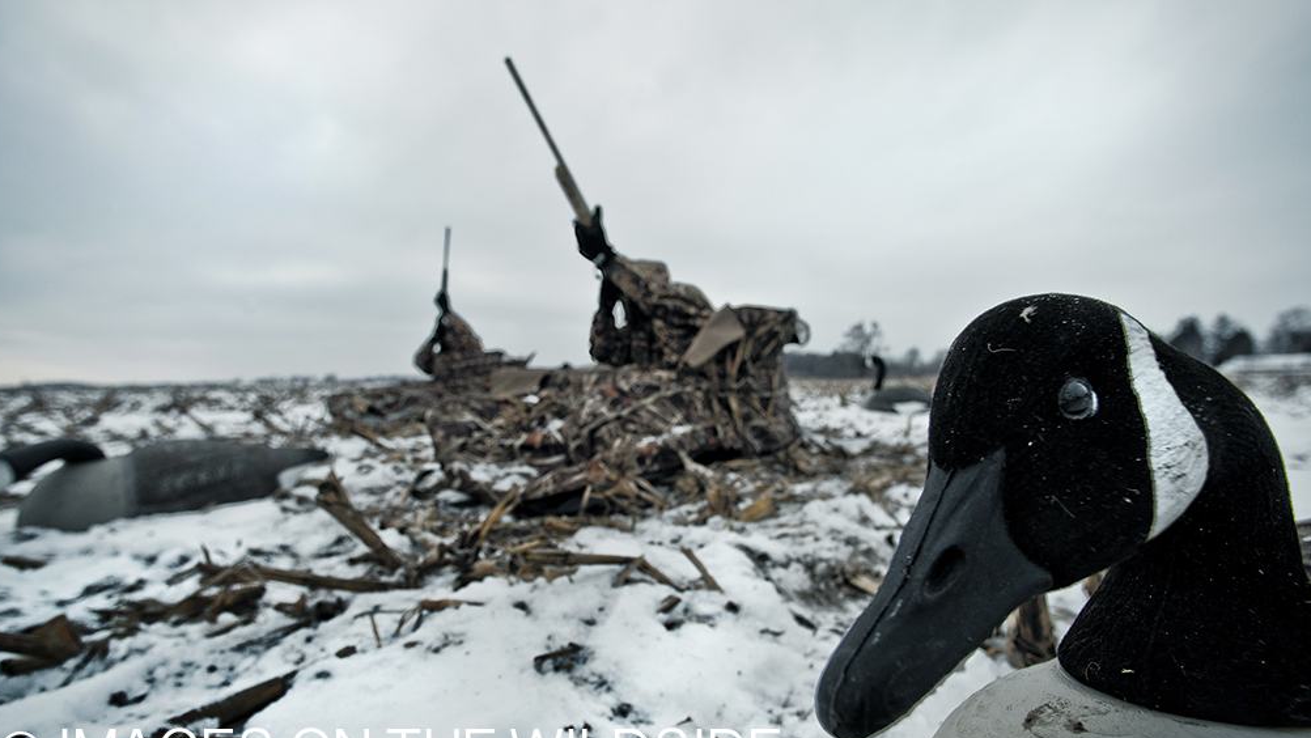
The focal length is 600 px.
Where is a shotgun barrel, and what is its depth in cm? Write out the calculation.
Position in the image: (555, 153)
Edges: (508, 56), (588, 224)
Size in pixels = √((588 − 508)² + (224 − 56)²) = 186 px
Real size ≈ 50.7 cm
Depth = focal length × real size / size in pixels = 600 × 50.7 / 186 = 163.5 cm
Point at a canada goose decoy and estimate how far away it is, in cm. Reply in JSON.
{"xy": [123, 478], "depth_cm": 99.5}
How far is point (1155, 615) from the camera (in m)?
0.29
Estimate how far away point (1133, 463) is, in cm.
27.9
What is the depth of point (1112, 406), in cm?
28.2
